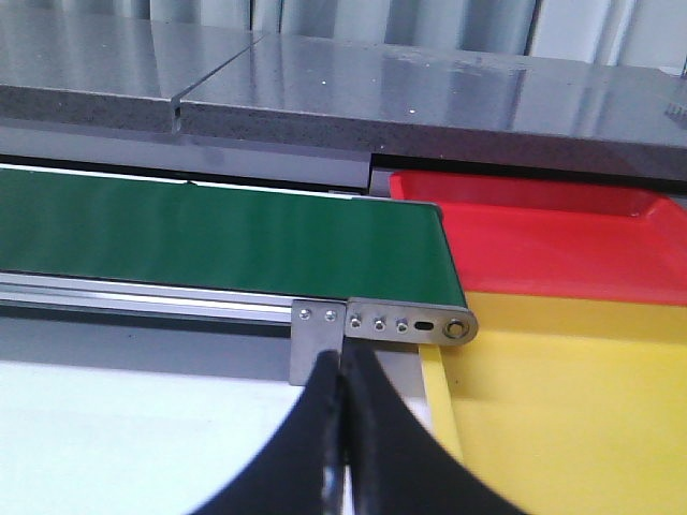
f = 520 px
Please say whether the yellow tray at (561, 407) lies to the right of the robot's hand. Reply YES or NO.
YES
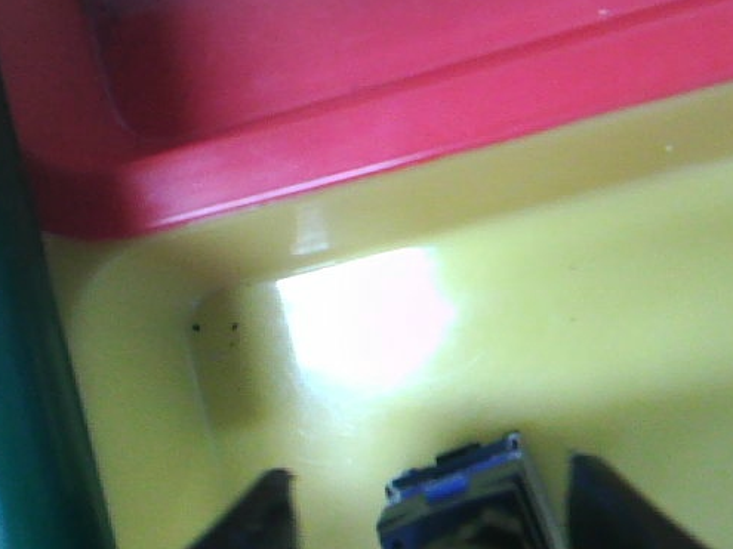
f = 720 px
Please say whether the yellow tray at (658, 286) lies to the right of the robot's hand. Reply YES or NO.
YES
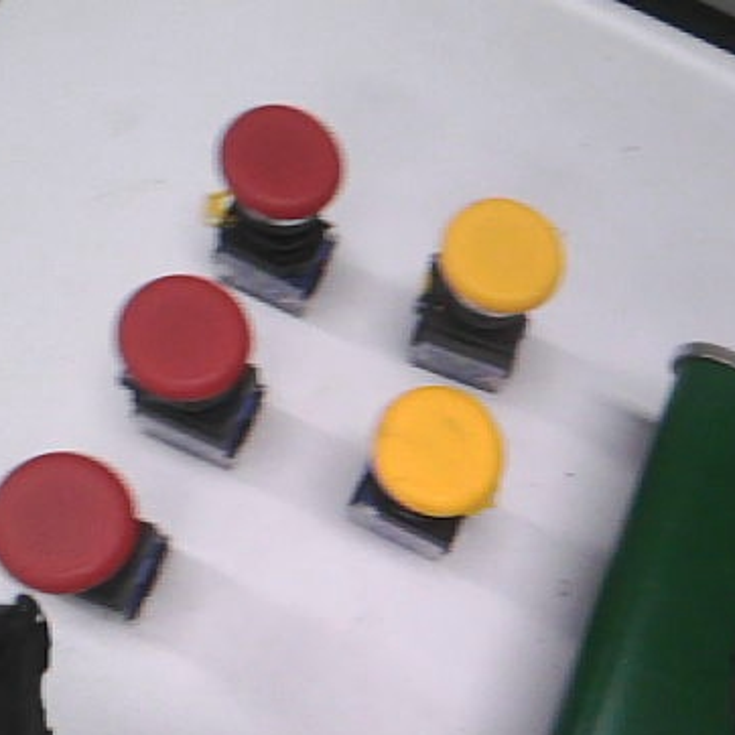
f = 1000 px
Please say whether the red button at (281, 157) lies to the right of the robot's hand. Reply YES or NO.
NO
